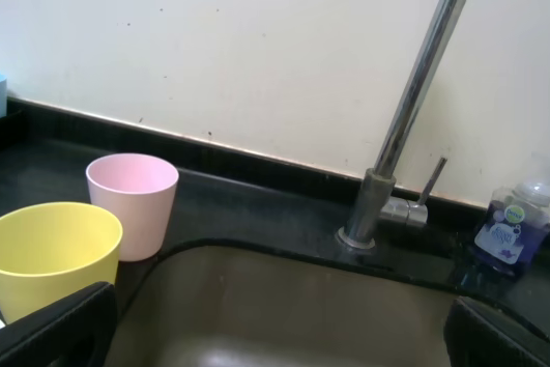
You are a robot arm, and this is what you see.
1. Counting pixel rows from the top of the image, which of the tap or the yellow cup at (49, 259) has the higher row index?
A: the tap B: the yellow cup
B
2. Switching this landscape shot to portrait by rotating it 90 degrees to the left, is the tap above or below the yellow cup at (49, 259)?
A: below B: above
B
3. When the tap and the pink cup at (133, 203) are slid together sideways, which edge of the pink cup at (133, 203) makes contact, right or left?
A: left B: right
B
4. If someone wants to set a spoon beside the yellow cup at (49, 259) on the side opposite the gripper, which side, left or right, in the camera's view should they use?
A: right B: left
B
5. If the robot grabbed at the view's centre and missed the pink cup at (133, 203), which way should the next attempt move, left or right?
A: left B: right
A
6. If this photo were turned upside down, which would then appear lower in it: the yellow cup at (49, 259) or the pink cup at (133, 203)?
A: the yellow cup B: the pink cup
B
